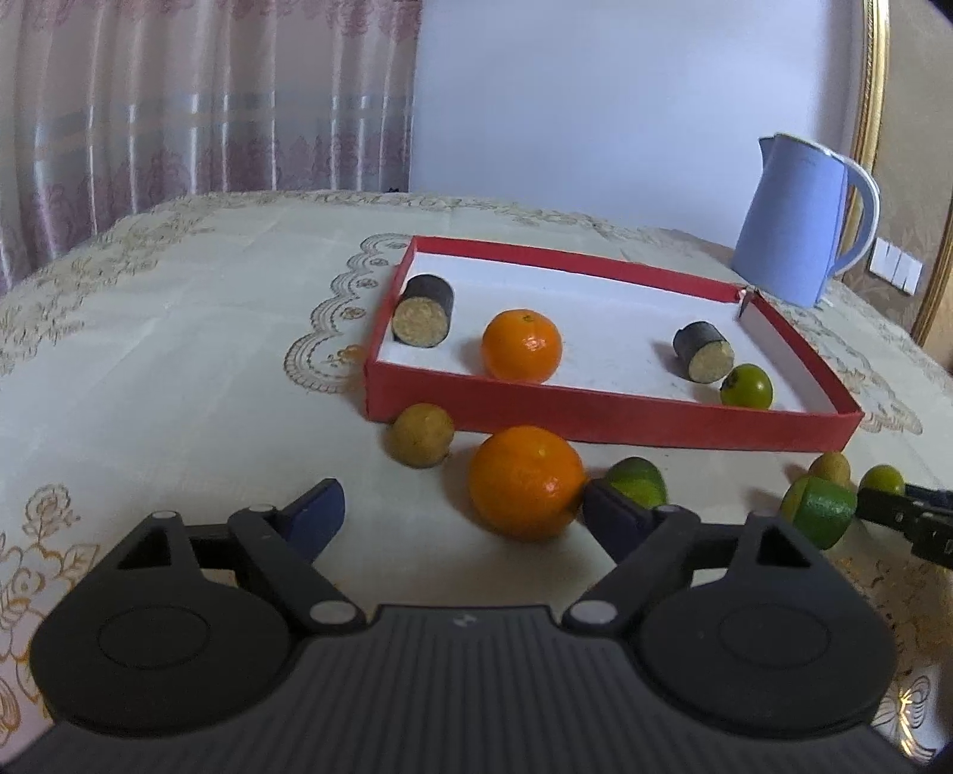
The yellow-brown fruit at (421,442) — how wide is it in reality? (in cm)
2.9
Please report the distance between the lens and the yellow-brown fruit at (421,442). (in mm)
177
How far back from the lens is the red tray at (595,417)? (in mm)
199
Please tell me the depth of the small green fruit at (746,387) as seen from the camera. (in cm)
22.3
